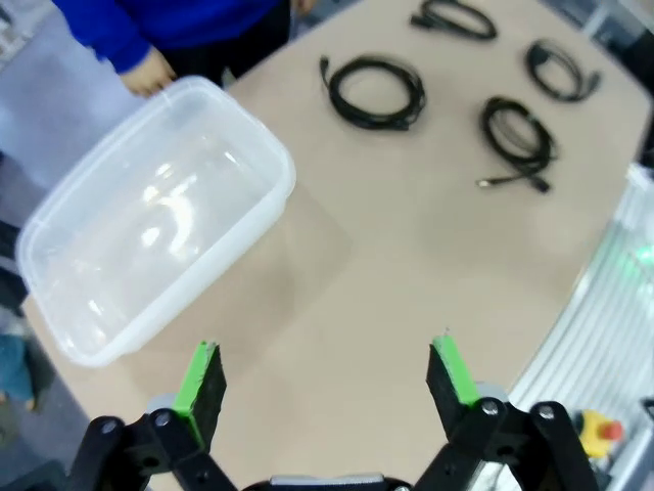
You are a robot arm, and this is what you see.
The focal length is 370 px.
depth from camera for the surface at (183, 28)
~22.1 inches
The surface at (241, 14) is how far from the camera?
~24.1 inches
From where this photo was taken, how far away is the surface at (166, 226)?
~18.2 inches
